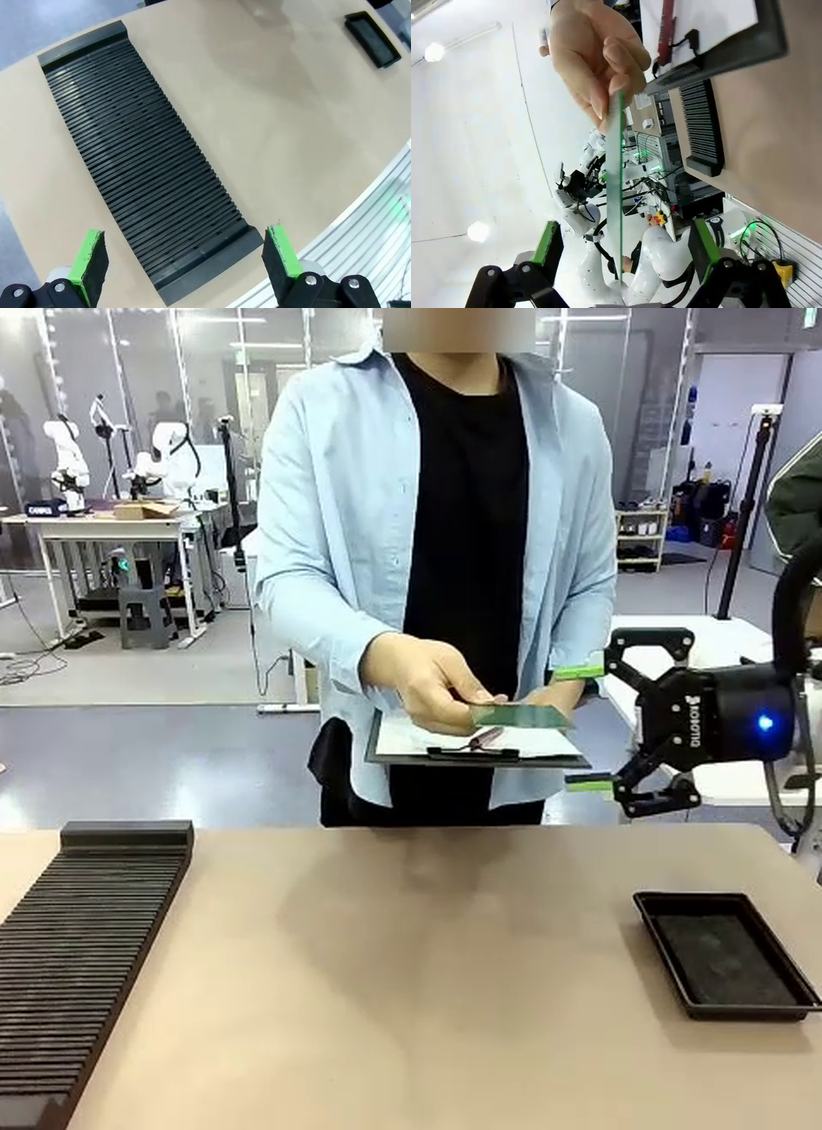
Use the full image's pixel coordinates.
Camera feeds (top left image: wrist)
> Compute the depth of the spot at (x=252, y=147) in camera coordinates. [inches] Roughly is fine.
21 inches
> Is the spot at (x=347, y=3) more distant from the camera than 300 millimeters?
yes
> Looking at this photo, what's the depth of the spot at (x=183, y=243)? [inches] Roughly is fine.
17 inches
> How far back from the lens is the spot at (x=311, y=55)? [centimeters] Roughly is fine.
64 centimeters
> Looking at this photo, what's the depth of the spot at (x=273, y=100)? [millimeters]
568 millimeters
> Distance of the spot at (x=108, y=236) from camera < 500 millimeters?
yes
